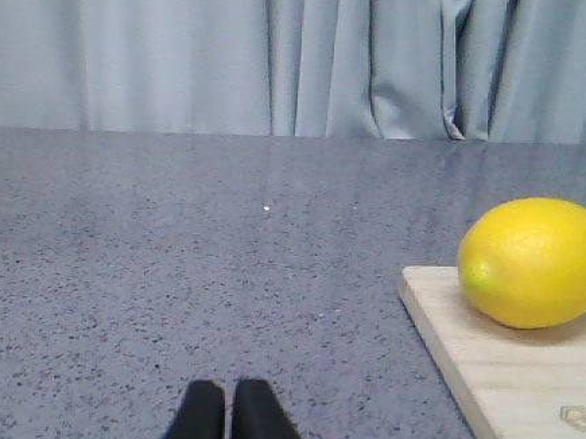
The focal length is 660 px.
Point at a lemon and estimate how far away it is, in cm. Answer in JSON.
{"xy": [539, 257], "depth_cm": 31.2}
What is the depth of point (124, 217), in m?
0.504
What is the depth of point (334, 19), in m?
0.655
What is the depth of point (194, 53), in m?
0.676
